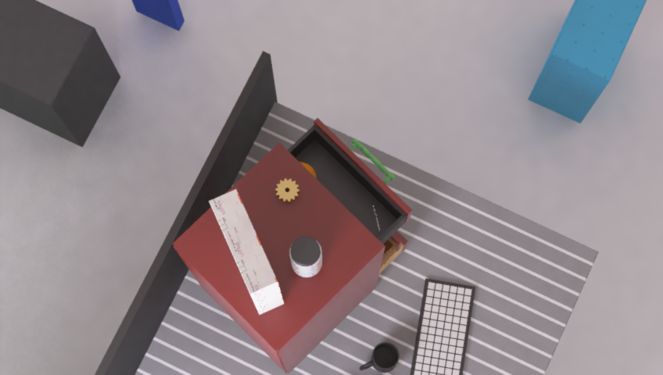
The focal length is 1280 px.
[request] Camera distance of pixel (x=413, y=369) in feet? Round it.
[reply] Looks like 11 ft.
[request] What's the distance to the mug at pixel (x=383, y=358) from the camera position in feet? Round it.
[reply] Estimated at 11 ft.
[request] Can you tell how far the jar at pixel (x=306, y=256) is from the camera in feet? Round it.
[reply] Around 8 ft.
